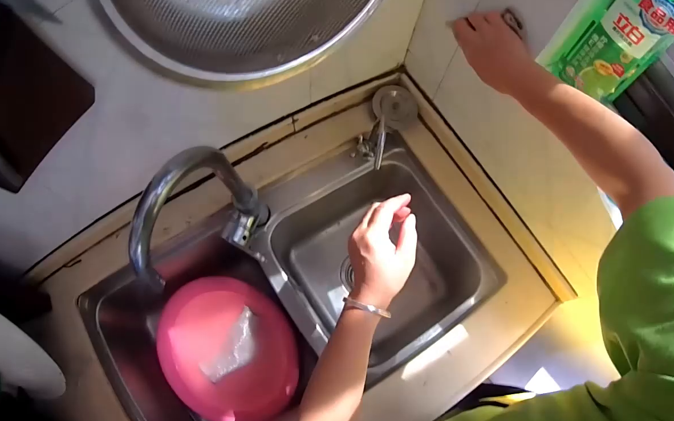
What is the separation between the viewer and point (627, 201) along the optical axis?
0.745ft

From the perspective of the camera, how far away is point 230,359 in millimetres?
636

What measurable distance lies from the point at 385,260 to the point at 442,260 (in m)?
0.394

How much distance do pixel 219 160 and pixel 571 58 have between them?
45.6cm

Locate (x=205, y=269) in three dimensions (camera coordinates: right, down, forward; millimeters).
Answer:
(-265, 121, 659)

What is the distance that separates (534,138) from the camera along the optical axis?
0.455m

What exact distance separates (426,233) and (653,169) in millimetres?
529

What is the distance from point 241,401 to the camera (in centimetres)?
59.7

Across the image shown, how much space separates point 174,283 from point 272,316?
205 mm

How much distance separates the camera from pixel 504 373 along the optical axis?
0.995 metres

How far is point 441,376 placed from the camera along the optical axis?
490 millimetres

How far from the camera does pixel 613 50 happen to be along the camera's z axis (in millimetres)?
276

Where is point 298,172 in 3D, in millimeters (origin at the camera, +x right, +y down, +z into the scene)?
(-69, -64, 617)

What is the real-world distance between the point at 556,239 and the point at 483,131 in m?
0.219

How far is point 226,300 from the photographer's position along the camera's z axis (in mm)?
669

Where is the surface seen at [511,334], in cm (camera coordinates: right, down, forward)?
(27.0, 21.3, 50.0)

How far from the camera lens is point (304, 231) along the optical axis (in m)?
0.819
